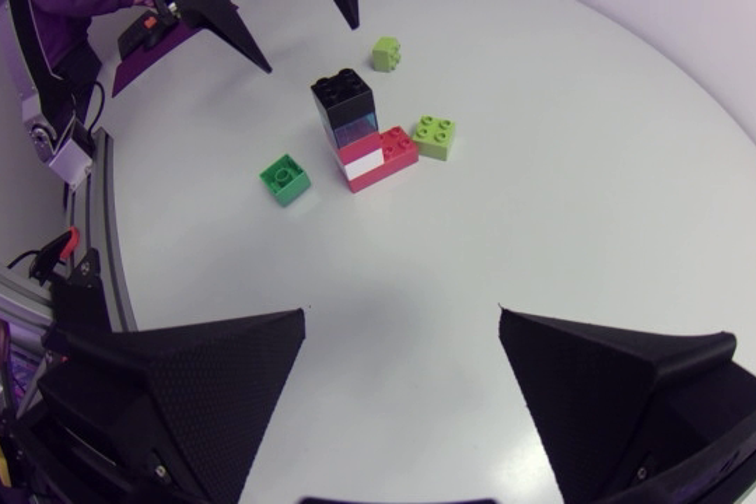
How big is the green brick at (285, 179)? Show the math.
Real size ≈ 3.2 cm
Endpoints: (271, 191), (300, 168)
Apparent size = √((300 - 271)² + (191 - 168)²) = 37 px
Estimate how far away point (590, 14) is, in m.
0.422
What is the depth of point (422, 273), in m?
0.229
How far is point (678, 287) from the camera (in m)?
0.208
